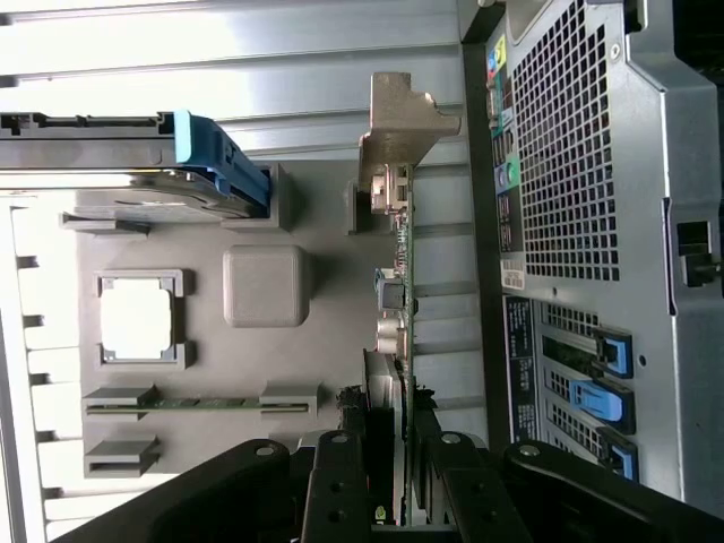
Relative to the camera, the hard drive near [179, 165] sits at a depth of 144 mm.
